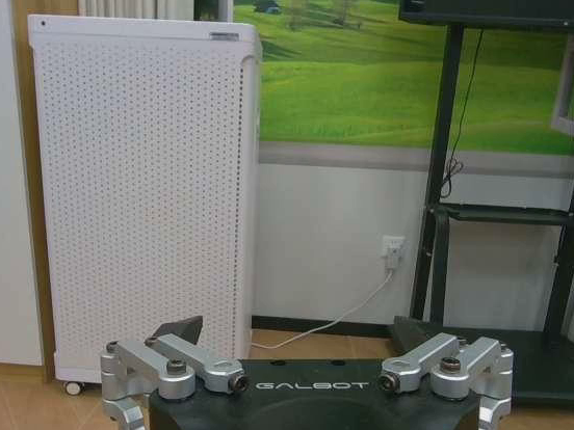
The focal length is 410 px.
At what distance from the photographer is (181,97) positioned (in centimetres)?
102.1

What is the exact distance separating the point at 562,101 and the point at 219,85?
1243 millimetres

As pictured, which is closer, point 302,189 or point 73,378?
point 73,378

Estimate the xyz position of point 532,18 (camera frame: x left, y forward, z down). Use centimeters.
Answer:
(-71.2, 121.2, -57.0)

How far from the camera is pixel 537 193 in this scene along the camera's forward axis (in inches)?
61.24

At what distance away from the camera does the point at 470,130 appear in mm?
1519

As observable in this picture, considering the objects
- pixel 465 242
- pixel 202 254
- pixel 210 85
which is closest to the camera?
pixel 210 85

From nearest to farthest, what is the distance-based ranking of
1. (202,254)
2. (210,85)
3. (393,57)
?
(210,85), (202,254), (393,57)

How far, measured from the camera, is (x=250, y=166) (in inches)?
42.65

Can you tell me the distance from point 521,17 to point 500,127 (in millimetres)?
406

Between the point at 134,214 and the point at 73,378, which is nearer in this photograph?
the point at 134,214

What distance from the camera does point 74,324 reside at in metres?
1.153

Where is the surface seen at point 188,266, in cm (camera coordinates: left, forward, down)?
(26.7, 110.6, 14.1)

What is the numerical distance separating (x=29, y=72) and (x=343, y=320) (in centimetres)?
137.3

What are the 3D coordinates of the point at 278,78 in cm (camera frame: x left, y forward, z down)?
(3.2, 150.8, -49.7)

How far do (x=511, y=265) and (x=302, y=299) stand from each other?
2.741ft

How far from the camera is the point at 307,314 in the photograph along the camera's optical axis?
1688 millimetres

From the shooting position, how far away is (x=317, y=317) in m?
1.689

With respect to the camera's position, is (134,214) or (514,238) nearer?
(134,214)

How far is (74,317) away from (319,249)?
35.36 inches

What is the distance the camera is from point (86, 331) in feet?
3.794

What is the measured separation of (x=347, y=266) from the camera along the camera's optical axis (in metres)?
1.639

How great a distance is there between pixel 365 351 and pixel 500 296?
592 mm
